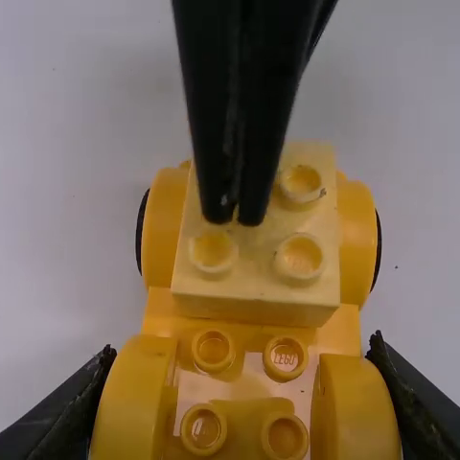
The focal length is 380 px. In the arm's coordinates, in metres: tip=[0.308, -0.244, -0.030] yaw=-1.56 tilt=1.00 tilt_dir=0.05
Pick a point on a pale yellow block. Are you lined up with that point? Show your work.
Pale yellow block: at (255, 254)
Spot straight below the gripper: (227, 369)
Error right in the image ≈ 0.008 m
Error up in the image ≈ 0.016 m
Image right, in the arm's axes = (cos(yaw), sin(yaw)) = (cos(-1.56), sin(-1.56)) = (0.011, -1.000)
Image up, in the arm's axes = (-sin(yaw), cos(yaw)) = (1.000, 0.011)
Move = error right × image right + error up × image up = 0.008 × (0.011, -1.000) + 0.016 × (1.000, 0.011) = (0.016, -0.008) m
New position = tip + move = (0.308, -0.244) + (0.016, -0.008) = (0.324, -0.252) m
Length of the move = √(0.016² + (-0.008)²) = 0.018 m
Lined up (within 0.02 m)? 0.018 < 0.02, so yes
